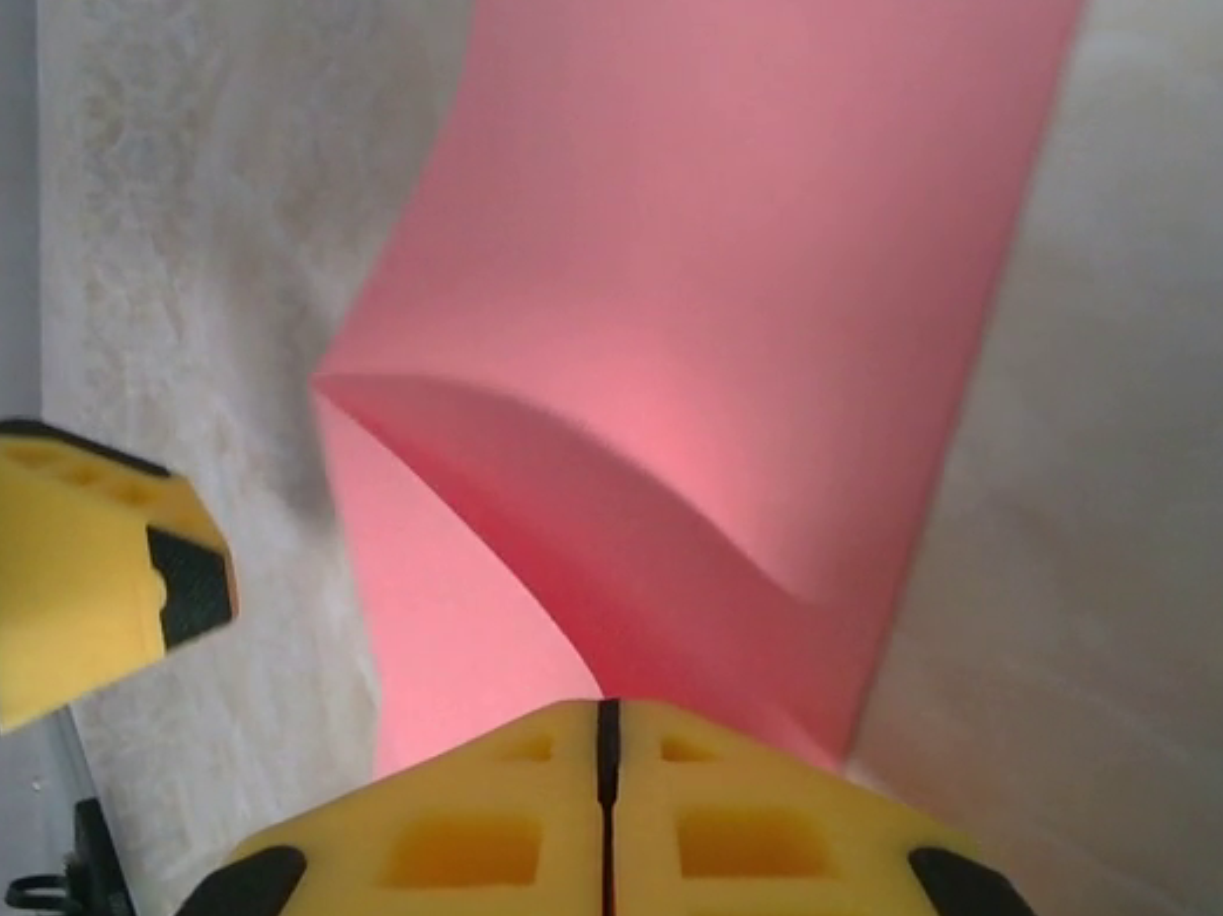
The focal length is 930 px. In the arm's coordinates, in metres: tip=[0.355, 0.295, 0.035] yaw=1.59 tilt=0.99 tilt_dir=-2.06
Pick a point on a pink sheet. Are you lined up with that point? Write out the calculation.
Pink sheet: at (640, 380)
Going straight down, the gripper lands at: (765, 701)
Offset right in the image ≈ -0.021 m
Offset up in the image ≈ 0.037 m
Image right, in the arm's axes = (cos(yaw), sin(yaw)) = (cos(1.59), sin(1.59)) = (-0.019, 1.000)
Image up, in the arm's axes = (-sin(yaw), cos(yaw)) = (-1.000, -0.019)
Move = offset right × image right + offset up × image up = -0.021 × (-0.019, 1.000) + 0.037 × (-1.000, -0.019) = (-0.037, -0.022) m
Target = tip + move = (0.355, 0.295) + (-0.037, -0.022) = (0.318, 0.273) m
Distance to move = √((-0.037)² + (-0.022)²) = 0.043 m
Lined up (within 0.02 m)? 0.043 ≥ 0.02, so no
